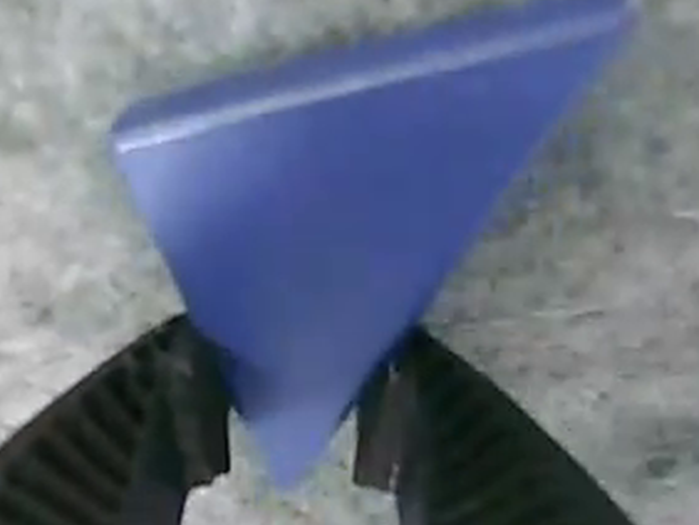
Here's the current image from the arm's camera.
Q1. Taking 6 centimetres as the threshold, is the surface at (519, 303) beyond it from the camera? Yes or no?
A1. Yes

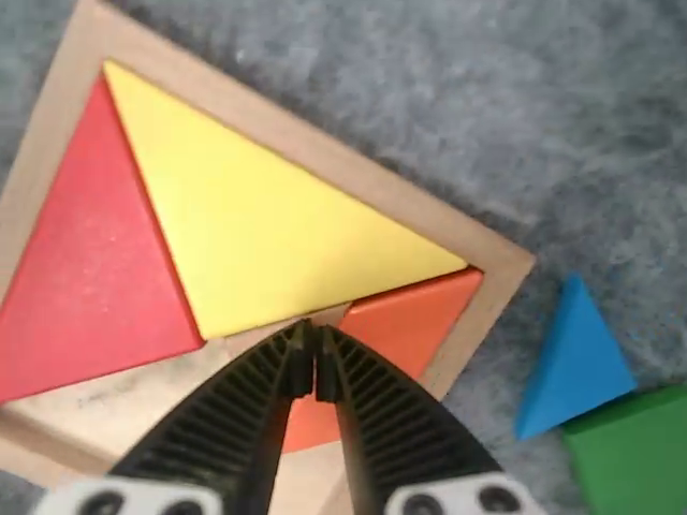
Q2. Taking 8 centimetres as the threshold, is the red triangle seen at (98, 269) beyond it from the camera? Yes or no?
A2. Yes

